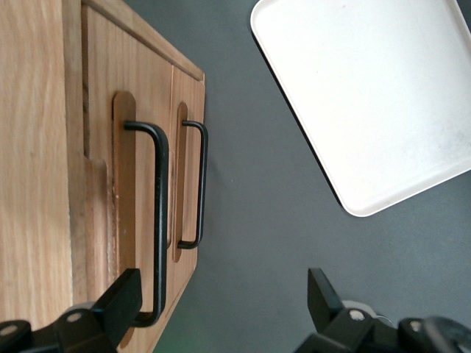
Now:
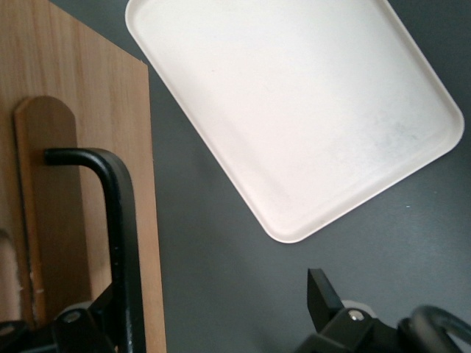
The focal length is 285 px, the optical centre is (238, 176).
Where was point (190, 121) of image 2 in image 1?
[292, 111]
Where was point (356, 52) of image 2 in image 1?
[436, 72]
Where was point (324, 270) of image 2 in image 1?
[383, 241]
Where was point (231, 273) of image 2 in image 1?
[307, 237]
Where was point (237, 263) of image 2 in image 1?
[313, 230]
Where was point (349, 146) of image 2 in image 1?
[418, 146]
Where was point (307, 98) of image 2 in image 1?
[392, 105]
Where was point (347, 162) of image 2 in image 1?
[415, 158]
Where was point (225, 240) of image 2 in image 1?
[306, 210]
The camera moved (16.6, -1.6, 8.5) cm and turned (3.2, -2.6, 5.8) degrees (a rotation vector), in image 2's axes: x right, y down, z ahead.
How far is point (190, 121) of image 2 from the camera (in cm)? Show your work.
In image 1: (292, 111)
Lens distortion: small
With the camera's turn undone = (292, 111) rotated by (-3.2, 2.6, -5.8) degrees = (299, 121)
Disparity in x = 299 - 190 = 109 px
Pixels from centre = 299 - 238 = 61 px
Depth = (focal length · move right - pixels from centre · move ahead) / disparity = (285 · 16.6 - 61 · 8.5) / 109 = (4731 - 518.5) / 109 = 4212.5 / 109 = 38.6 cm
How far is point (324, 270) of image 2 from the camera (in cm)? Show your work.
In image 1: (383, 241)
Lens distortion: small
With the camera's turn undone = (383, 241) rotated by (-3.2, 2.6, -5.8) degrees = (409, 243)
Disparity in x = 409 - 324 = 85 px
Pixels from centre = 409 - 238 = 171 px
Depth = (focal length · move right - pixels from centre · move ahead) / disparity = (285 · 16.6 - 171 · 8.5) / 85 = (4731 - 1453.5) / 85 = 3277.5 / 85 = 38.6 cm
